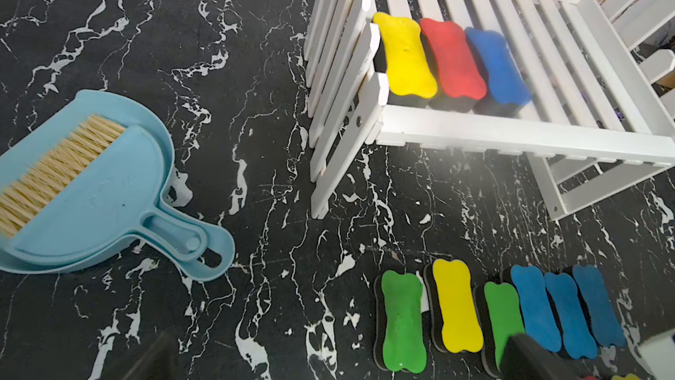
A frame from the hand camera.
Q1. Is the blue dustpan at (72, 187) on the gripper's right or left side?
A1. Left, no doubt.

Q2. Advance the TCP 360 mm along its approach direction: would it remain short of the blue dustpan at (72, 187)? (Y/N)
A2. N

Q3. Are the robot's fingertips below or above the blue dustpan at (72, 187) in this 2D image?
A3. The robot's fingertips appear below the blue dustpan at (72, 187) in the 2D image.

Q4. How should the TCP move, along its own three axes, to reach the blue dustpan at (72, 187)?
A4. It's 207 mm left, 52 mm down and 166 mm forward in the gripper's frame.

